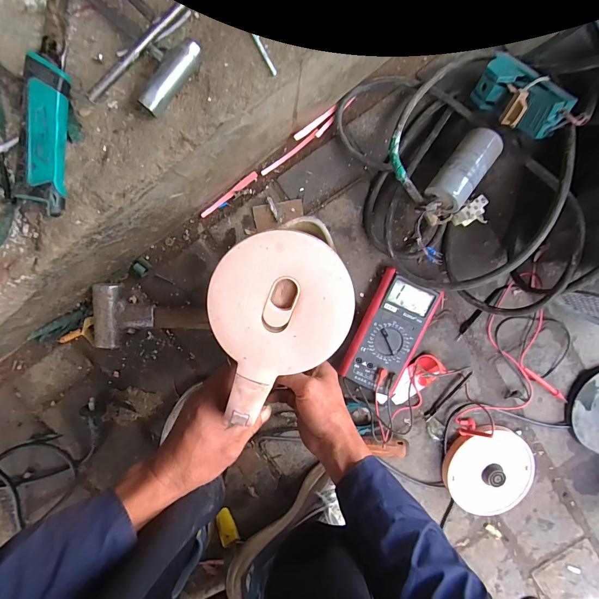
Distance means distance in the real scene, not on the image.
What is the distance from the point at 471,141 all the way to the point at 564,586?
30.86 inches

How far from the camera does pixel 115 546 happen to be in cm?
28.0

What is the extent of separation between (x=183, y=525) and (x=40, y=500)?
1.372 feet

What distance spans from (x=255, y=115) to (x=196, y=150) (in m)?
0.07

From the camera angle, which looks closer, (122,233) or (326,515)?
(122,233)

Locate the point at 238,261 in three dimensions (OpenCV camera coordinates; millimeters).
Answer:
(-52, -33, 294)

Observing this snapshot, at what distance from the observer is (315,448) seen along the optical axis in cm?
40.1

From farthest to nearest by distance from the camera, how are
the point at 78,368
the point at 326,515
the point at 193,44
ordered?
the point at 78,368 → the point at 326,515 → the point at 193,44

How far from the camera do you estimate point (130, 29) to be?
309 millimetres

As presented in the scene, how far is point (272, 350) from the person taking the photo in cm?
30.5

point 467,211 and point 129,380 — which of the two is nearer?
point 467,211

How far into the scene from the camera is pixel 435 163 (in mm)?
483

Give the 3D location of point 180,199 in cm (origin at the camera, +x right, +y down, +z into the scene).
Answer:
(-14.5, -12.2, 42.0)

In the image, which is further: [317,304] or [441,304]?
[441,304]

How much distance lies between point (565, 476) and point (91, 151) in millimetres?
833

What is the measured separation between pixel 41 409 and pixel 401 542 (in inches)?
21.34

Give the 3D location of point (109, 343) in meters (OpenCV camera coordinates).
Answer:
(-0.270, 0.062, 0.490)

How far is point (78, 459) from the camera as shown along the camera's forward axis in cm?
54.3

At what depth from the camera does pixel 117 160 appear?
0.32 m

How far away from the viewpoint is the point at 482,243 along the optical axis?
531 mm

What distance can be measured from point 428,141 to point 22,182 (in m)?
0.48

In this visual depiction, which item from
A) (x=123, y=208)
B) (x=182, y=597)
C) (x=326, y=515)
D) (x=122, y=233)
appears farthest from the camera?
(x=182, y=597)

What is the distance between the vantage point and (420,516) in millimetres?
331
